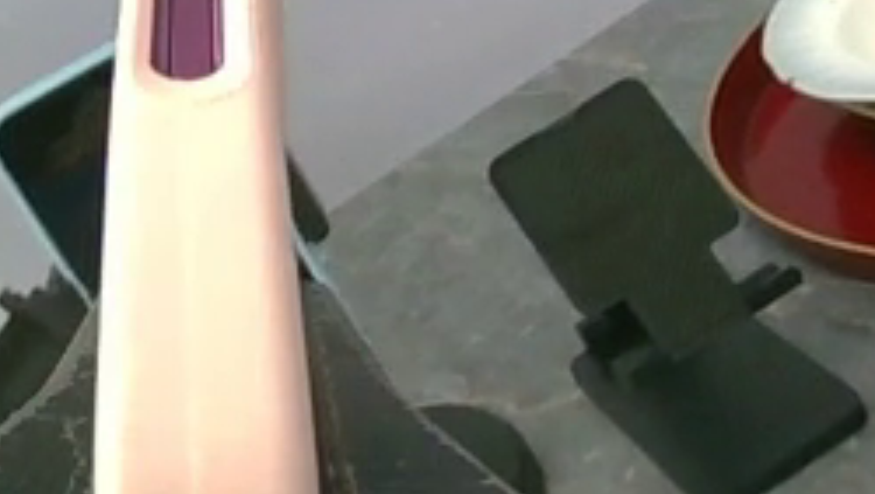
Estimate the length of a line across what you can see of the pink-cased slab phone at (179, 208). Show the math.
Real size ~ 1.2 cm
Edges: (106, 208), (288, 208)
Size in pixels = 288 - 106 = 182 px
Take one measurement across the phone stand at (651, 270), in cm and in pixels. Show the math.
Real size ~ 14.7 cm
Edges: (557, 123), (783, 477)
Size in pixels = sqrt((783 - 557)**2 + (477 - 123)**2) = 420 px
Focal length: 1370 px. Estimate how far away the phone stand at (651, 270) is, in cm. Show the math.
Depth = focal length * real size / size in pixels = 1370 * 14.7 / 420 = 48.0 cm
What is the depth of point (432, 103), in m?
0.908
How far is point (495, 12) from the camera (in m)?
0.904
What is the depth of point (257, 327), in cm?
8.2
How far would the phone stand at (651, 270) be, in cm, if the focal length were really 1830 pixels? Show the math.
Depth = focal length * real size / size in pixels = 1830 * 14.7 / 420 = 64.0 cm
